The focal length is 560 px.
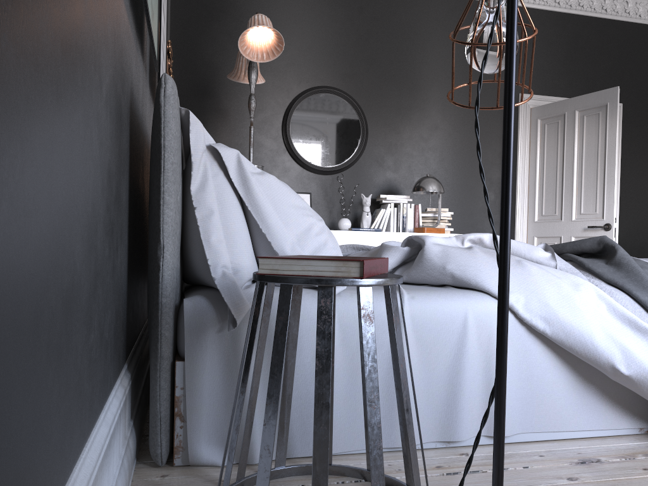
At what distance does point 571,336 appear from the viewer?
2.09 m

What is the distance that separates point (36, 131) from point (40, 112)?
3cm

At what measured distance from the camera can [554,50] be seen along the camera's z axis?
6528 mm

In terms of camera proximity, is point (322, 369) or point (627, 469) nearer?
point (322, 369)

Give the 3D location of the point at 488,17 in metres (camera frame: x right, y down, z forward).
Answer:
(0.32, -0.46, 1.09)

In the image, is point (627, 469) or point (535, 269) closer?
point (627, 469)

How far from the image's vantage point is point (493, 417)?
2.11m

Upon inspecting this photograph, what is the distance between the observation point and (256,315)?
4.66 ft

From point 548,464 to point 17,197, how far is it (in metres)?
1.91

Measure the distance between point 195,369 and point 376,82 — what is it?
482 centimetres

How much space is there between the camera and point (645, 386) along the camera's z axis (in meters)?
2.04

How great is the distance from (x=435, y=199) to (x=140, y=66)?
4.40m

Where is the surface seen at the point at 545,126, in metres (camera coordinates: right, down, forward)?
(2.49, -1.43, 6.30)

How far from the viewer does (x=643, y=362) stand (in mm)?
2025

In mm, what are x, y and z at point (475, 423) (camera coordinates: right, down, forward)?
(570, 637, 2108)

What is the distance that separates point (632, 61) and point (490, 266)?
5.98 m

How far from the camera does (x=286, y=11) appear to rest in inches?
227

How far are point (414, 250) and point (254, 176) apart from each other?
826mm

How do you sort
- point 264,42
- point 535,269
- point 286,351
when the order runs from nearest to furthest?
point 286,351 < point 535,269 < point 264,42

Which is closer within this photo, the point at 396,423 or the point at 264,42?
the point at 396,423

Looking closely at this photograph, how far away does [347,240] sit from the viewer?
5303 mm

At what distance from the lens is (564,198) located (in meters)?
6.06

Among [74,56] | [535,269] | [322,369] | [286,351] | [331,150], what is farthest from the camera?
[331,150]
